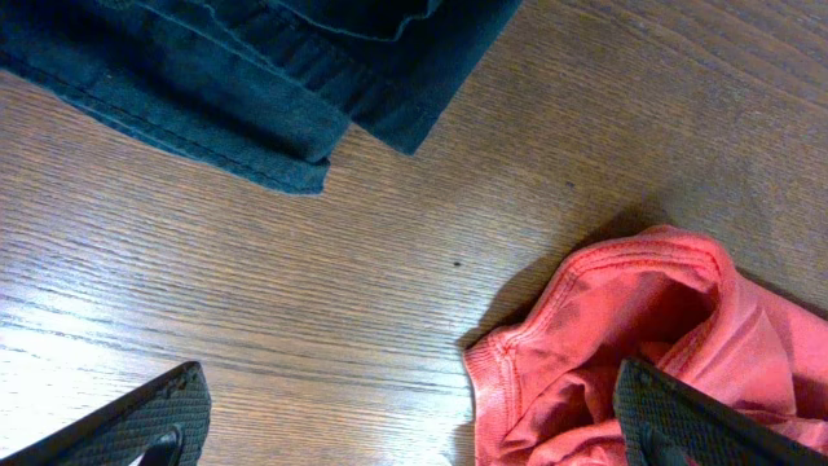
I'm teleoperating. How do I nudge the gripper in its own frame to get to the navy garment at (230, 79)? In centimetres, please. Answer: You'd move 4.3 cm to the left, 6.1 cm up and 3.5 cm forward.
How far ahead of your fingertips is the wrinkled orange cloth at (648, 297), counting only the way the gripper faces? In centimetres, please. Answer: 7.5 cm in the pointing direction.
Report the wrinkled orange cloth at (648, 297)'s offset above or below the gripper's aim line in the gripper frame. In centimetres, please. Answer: The up/down offset of the wrinkled orange cloth at (648, 297) from the tool axis, in the tool frame, is 2.8 cm down.
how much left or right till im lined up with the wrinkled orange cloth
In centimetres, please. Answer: Close to 9.8 cm to the right.
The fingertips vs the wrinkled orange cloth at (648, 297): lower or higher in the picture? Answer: In the picture, the fingertips appear lower than the wrinkled orange cloth at (648, 297).
